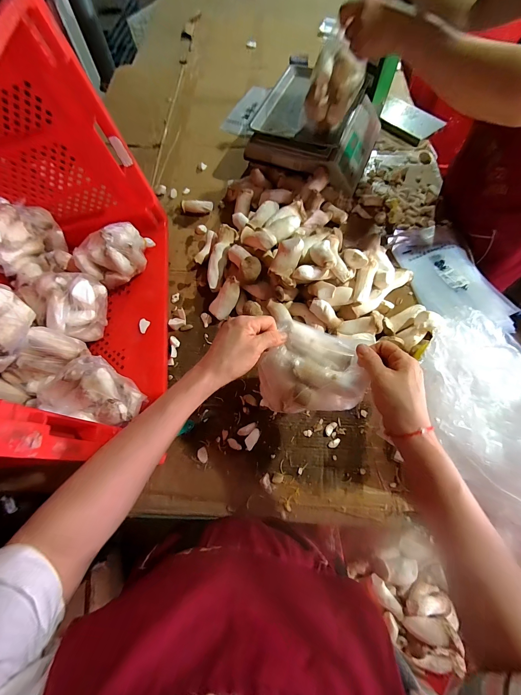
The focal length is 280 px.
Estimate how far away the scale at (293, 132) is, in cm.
80.6
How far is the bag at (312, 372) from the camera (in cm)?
38.2
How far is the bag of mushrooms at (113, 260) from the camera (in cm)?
62.7
